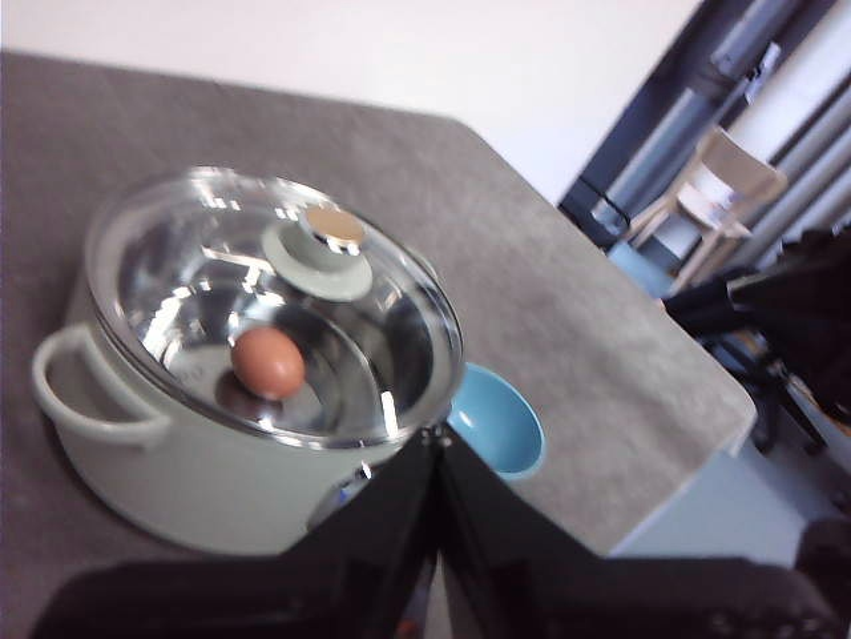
Pushing the lid at (205, 256) leftward: does that bring it nearer the image centre?

No.

If the photo is revealed on screen with a downward wipe, which of the brown egg at (267, 360) or the lid at (205, 256) shows up first?

The lid.

If this photo were flipped upside down, would the brown egg at (267, 360) appear above the lid at (205, 256)?

Yes.

